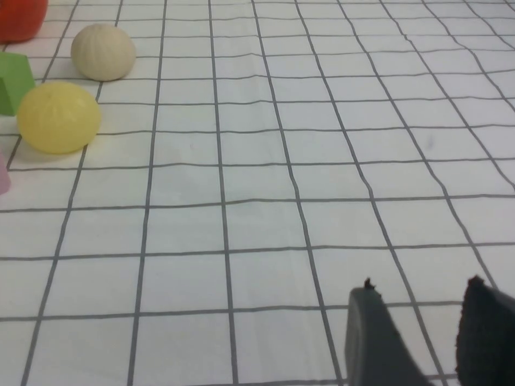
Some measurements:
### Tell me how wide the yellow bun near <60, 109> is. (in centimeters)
Approximately 5 cm.

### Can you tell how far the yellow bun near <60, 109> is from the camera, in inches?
Its depth is about 13 in.

